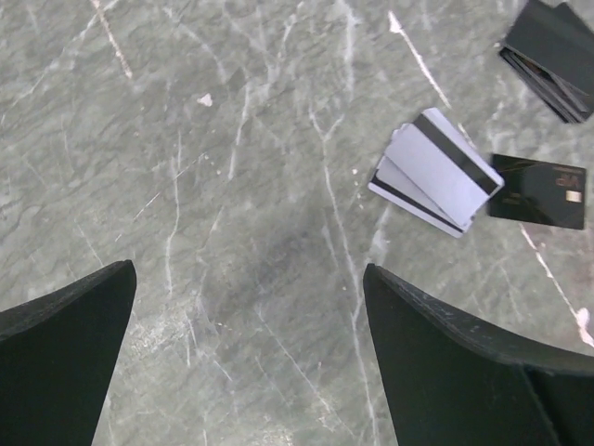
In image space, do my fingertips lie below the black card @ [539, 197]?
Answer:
yes
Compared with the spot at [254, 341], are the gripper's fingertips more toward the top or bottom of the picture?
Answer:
top
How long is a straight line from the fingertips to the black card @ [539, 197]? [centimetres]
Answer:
30.3 cm
